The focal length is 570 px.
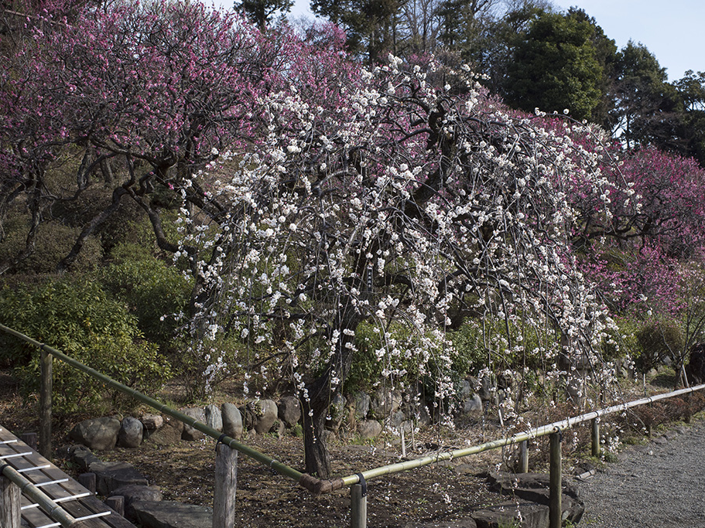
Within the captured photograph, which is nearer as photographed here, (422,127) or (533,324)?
(533,324)

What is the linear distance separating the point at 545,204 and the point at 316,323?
5.96 feet

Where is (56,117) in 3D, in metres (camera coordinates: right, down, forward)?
(-4.29, -2.13, 8.34)

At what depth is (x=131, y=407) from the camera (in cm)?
544

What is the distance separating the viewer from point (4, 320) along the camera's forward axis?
19.4 feet

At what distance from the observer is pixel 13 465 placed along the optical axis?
346cm

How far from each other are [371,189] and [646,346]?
8.51 m

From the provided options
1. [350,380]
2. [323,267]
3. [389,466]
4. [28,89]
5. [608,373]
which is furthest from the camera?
[28,89]

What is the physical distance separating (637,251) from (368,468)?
10908 mm

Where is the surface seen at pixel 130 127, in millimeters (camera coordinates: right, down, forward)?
(-3384, -2089, 8750)

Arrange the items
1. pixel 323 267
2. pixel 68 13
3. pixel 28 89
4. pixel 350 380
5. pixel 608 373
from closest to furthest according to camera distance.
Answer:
1. pixel 323 267
2. pixel 608 373
3. pixel 350 380
4. pixel 28 89
5. pixel 68 13

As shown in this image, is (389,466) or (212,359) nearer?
(389,466)

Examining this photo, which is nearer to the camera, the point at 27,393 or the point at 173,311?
the point at 27,393

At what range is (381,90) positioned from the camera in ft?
14.9

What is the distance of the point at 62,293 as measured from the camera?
20.1 feet

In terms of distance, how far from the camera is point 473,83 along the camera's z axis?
529cm

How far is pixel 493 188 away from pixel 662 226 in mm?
13053

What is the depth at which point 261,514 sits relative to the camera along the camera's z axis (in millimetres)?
3775

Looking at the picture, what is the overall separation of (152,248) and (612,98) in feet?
72.0

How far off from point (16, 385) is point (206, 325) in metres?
2.74

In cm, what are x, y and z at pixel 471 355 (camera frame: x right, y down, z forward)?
(157, 121, 742)

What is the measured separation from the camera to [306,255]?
3.69 m

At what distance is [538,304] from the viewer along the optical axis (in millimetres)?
3486
